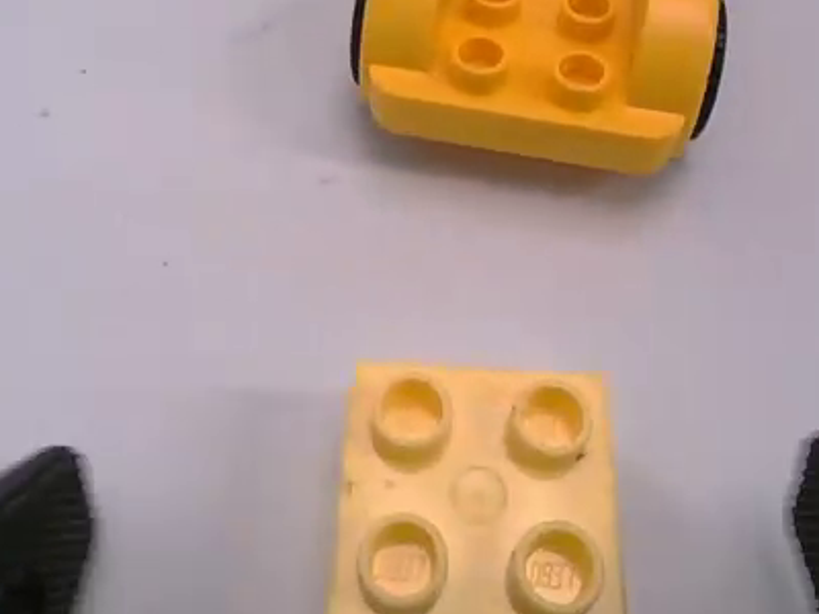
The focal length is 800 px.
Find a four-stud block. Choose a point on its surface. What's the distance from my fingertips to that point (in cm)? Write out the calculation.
Where the fingertips would meet: at (443, 488), depth: about 9.5 cm
Four-stud block: at (476, 518), depth: about 8.8 cm
Forward = object depth - fingertip depth = 8.8 - 9.5 = -0.7 cm
Right of the fingertips: about 0.4 cm
Down from the fingertips: about 0.1 cm
Straight-line distance = sqrt(forward^2 + right^2 + down^2) = sqrt((-0.7)^2 + 0.4^2 + 0.1^2) = 0.8 cm
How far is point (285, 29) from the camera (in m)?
0.16
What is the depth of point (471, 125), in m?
0.13
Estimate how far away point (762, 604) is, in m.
0.10
